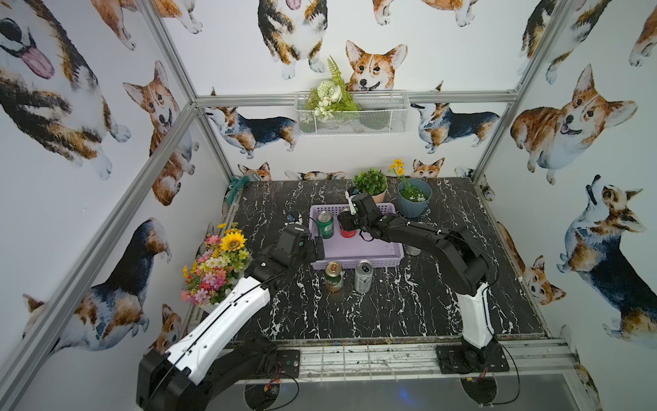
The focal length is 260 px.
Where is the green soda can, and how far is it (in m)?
(325, 221), 0.958 m
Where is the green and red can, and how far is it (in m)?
(333, 274), 0.824 m
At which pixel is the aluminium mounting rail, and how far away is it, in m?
(321, 362), 0.764 m
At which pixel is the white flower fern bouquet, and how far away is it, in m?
(330, 96), 0.796 m
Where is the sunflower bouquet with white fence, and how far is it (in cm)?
(223, 260), 77.9 cm
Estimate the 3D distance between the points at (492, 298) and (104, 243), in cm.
109.7
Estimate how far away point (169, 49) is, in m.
0.792
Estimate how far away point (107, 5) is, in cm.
61.2
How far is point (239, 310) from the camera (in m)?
0.473
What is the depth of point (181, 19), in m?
0.762
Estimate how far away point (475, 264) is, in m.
0.559
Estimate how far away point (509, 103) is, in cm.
97.3
